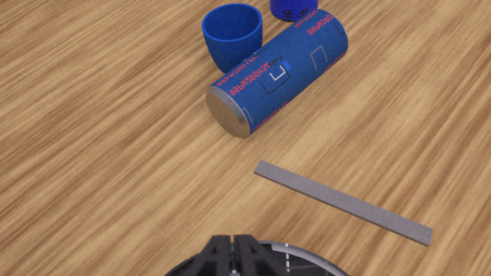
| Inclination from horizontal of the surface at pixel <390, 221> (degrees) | 0 |
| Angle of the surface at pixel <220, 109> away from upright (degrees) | 0 |
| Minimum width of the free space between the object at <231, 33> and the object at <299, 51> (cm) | 0.8 |
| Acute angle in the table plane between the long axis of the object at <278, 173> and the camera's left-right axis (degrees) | 28 |
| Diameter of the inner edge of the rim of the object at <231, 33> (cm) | 5.2 |
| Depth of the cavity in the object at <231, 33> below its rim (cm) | 4.3 |
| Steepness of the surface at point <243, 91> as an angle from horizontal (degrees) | 23 |
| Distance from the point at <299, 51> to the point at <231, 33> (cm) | 10.1 |
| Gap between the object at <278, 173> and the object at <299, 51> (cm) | 2.1 |
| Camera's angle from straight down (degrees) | 36 |
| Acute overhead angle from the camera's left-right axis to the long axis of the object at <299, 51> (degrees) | 44 |
